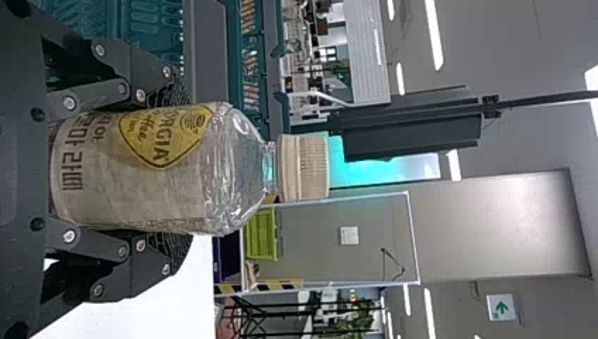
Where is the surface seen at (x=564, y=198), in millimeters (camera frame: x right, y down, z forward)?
(1775, 206, 2061)

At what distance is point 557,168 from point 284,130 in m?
2.456

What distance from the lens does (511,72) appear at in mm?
2724

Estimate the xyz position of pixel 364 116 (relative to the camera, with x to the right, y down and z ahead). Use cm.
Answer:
(31.1, -26.3, 156.3)

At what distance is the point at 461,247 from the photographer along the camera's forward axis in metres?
2.105

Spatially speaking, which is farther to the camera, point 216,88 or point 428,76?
point 428,76

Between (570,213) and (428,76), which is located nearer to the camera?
(570,213)

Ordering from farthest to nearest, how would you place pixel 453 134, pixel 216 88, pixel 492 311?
pixel 492 311 > pixel 453 134 > pixel 216 88

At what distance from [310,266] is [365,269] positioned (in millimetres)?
392

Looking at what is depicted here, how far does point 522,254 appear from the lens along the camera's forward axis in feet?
6.700

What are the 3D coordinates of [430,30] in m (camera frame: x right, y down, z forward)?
(1.883, -2.037, 4.502)

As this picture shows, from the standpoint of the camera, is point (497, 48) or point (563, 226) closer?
point (563, 226)

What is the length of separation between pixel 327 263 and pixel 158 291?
69.28 inches

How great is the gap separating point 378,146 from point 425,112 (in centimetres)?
28.2

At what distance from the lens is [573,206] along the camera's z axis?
204.5 cm

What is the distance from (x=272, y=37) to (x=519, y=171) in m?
2.744

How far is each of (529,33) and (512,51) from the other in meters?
0.231

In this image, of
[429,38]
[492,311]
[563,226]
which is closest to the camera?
[563,226]

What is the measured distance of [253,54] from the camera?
2.091ft

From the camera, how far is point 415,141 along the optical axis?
1.598 m

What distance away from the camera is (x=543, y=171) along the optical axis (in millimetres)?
2134

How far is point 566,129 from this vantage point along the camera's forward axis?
2.115 meters

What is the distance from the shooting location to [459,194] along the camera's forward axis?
85.10 inches
